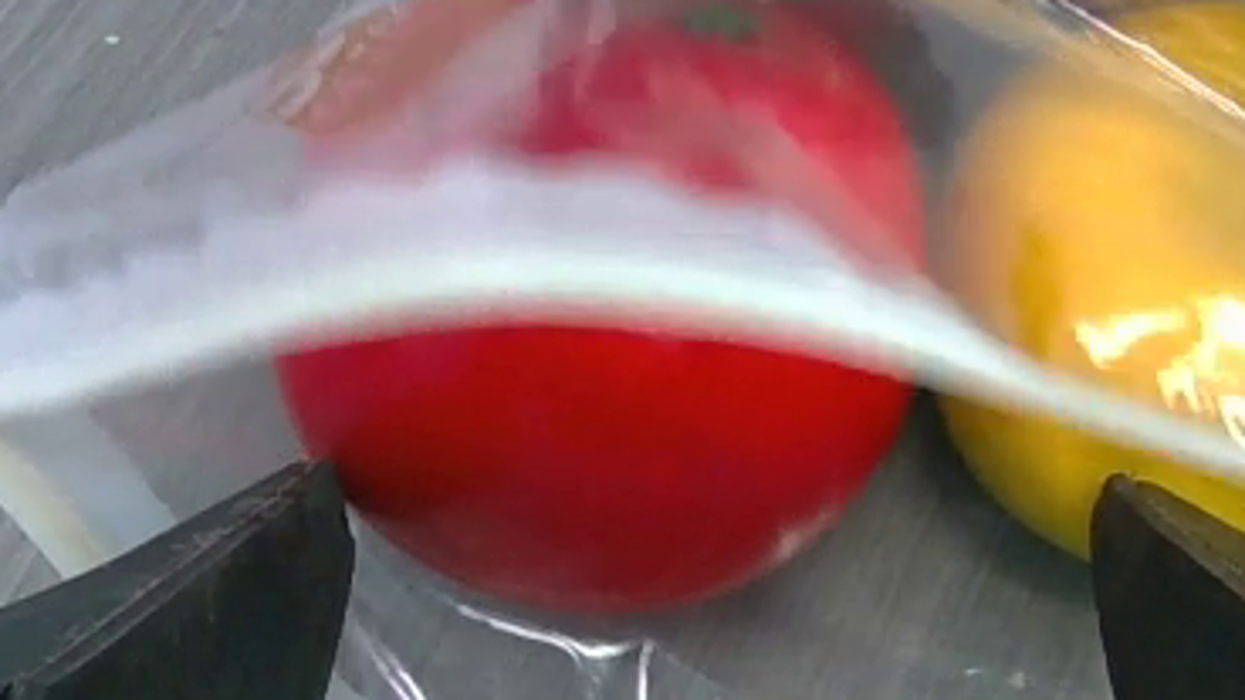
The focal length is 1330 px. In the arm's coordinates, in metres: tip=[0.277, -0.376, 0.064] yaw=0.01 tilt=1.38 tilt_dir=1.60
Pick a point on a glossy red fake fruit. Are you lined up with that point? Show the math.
Glossy red fake fruit: at (576, 468)
Spot straight below the gripper: (717, 498)
Error right in the image: about -0.012 m
Error up in the image: about -0.003 m
Image right, in the arm's axes = (cos(yaw), sin(yaw)) = (cos(0.01), sin(0.01)) = (1.000, 0.010)
Image up, in the arm's axes = (-sin(yaw), cos(yaw)) = (-0.010, 1.000)
Move = error right * image right + error up * image up = -0.012 * (1.000, 0.010) + (-0.003) * (-0.010, 1.000) = (-0.012, -0.003) m
Target = tip + move = (0.277, -0.376) + (-0.012, -0.003) = (0.265, -0.379) m
Distance to move = sqrt((-0.012)^2 + (-0.003)^2) = 0.012 m
Lined up (within 0.02 m)? 0.012 < 0.02, so yes
